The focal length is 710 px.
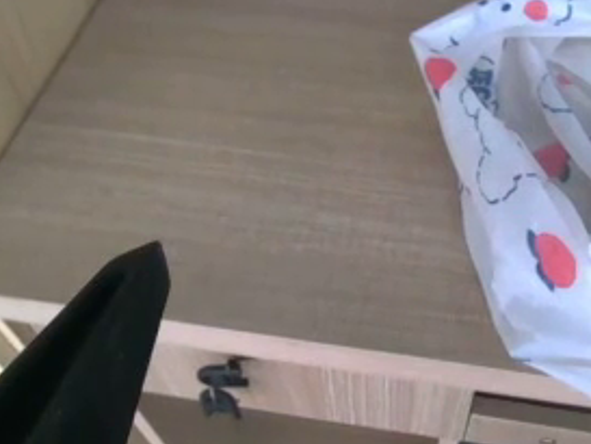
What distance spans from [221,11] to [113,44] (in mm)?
85

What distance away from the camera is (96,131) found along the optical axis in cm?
50.0

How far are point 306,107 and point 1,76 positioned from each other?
19.7 cm

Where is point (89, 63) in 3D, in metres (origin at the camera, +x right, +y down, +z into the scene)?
(-0.147, -0.112, 0.545)

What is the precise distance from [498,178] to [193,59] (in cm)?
28.1

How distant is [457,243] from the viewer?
0.42 metres

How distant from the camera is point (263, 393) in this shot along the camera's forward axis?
0.48 m

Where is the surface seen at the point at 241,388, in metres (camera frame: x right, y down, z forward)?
(-0.036, 0.112, 0.472)

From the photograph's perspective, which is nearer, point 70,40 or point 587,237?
point 587,237

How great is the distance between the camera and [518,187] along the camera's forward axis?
0.33 meters

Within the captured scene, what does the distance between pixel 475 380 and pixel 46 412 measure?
320 millimetres

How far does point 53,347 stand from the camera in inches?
3.91

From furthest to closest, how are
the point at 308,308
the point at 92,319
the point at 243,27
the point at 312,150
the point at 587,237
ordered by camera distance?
the point at 243,27 → the point at 312,150 → the point at 308,308 → the point at 587,237 → the point at 92,319

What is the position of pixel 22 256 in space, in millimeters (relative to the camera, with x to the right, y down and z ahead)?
(-161, 22, 440)

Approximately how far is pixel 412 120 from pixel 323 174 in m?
0.08

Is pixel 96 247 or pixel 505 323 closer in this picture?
pixel 505 323

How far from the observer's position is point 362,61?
52.6 centimetres

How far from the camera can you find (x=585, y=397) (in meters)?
0.36

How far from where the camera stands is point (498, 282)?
34.1cm

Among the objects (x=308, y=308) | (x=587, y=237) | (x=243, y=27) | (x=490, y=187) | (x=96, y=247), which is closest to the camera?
(x=587, y=237)

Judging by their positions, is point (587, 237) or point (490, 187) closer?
point (587, 237)

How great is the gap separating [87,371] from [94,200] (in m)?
0.38

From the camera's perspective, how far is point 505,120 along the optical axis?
45.9 cm
